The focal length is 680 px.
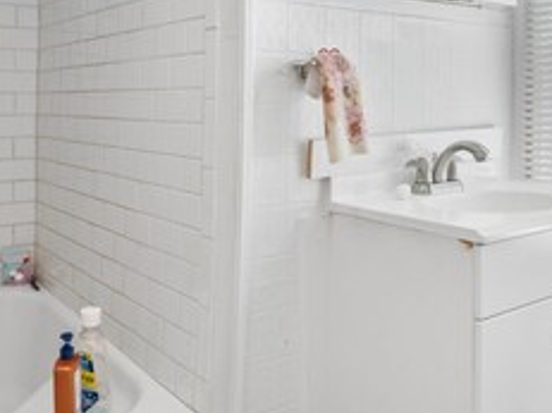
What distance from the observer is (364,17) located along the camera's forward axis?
1.71 meters

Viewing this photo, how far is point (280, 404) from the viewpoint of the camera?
171 centimetres

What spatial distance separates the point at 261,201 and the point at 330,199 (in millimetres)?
214

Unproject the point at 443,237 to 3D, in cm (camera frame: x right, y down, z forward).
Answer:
(34, 6, 142)

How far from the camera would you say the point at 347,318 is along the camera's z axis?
5.50ft

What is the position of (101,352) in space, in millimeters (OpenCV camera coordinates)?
(-476, 387, 1881)

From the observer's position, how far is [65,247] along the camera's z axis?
2354mm

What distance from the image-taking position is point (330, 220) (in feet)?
5.62

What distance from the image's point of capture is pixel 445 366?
144 cm

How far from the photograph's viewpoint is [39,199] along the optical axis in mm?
2586

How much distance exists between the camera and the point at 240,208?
1.54 metres

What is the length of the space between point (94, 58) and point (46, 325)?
0.94 metres

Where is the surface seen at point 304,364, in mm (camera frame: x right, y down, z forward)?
(69, 385, 1744)

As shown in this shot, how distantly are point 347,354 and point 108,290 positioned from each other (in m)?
0.78

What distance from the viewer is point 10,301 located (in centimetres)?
247
